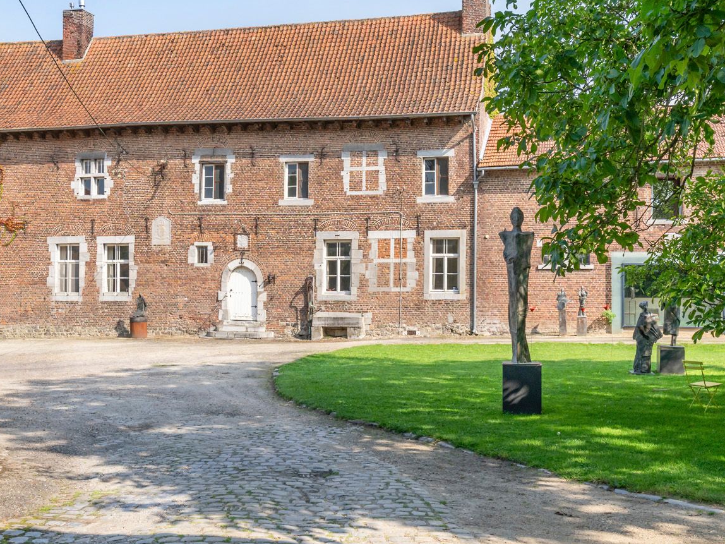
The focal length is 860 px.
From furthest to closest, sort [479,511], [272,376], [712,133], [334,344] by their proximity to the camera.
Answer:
[334,344]
[272,376]
[712,133]
[479,511]

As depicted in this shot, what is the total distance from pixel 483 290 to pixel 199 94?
11.4 m

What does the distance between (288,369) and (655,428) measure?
8.25 m

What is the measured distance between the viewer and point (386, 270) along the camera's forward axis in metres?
26.4

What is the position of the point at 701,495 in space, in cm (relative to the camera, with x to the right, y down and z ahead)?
(281, 185, 719)

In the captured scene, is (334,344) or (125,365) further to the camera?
(334,344)

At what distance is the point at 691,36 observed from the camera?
16.2 ft

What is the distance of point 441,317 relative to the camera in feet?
85.6

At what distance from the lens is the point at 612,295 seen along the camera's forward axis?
26.2 meters

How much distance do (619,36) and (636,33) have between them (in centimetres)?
35

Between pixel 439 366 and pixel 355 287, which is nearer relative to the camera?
pixel 439 366

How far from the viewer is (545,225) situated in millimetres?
26573

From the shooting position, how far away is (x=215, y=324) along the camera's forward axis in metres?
27.2

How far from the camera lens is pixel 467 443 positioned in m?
9.40

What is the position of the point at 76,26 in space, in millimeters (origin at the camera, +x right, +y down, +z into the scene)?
(-10467, -8977, 30892)

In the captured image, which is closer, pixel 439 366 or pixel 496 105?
pixel 496 105

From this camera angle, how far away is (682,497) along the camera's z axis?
723 cm

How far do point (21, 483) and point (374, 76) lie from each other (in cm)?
2173

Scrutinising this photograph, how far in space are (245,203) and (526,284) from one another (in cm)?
1639

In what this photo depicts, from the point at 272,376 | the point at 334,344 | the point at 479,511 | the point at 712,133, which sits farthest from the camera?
the point at 334,344

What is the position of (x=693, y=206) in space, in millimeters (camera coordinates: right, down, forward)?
(4301, -857, 11295)

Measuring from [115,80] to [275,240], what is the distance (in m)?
8.48

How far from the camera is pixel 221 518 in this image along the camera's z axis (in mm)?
6367
